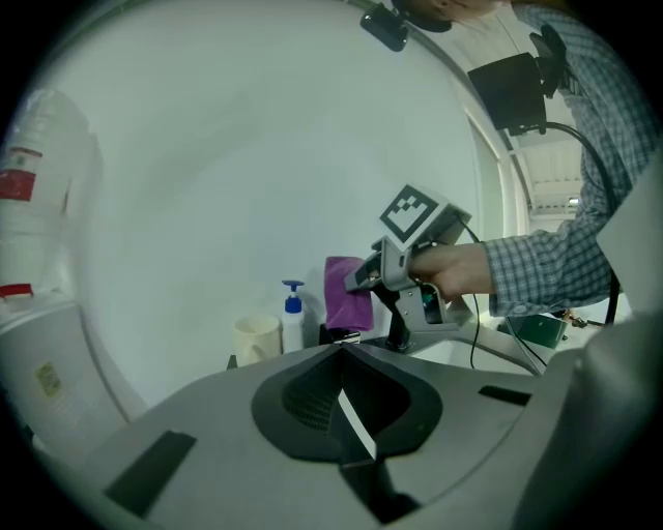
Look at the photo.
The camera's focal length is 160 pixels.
**distance from camera to point (333, 234)? No need to be exact.**
~35 centimeters

**distance from camera to point (314, 176)? No need to be exact.**
~32 centimeters

**distance from camera to point (194, 235)? No need to be exact.**
~24 centimeters

